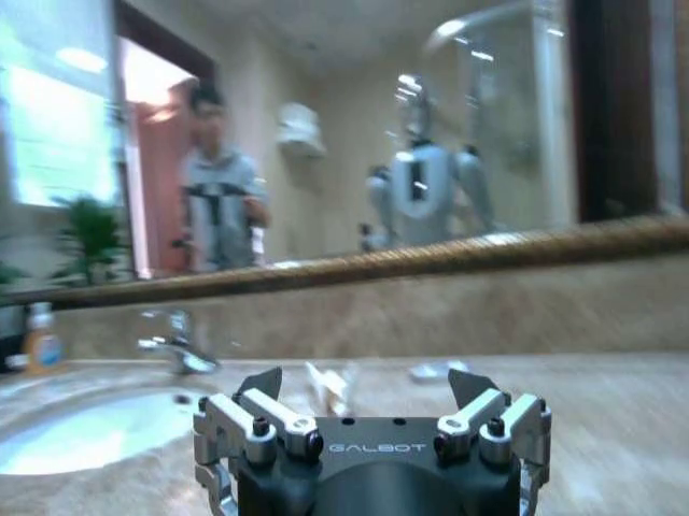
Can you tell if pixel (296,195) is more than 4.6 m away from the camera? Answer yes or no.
no
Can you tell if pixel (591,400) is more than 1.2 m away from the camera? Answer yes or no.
no
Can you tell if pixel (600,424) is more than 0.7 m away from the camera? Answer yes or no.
no
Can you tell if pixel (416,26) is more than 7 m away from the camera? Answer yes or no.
no
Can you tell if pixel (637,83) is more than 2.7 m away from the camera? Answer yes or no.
no
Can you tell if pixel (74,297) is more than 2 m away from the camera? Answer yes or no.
no
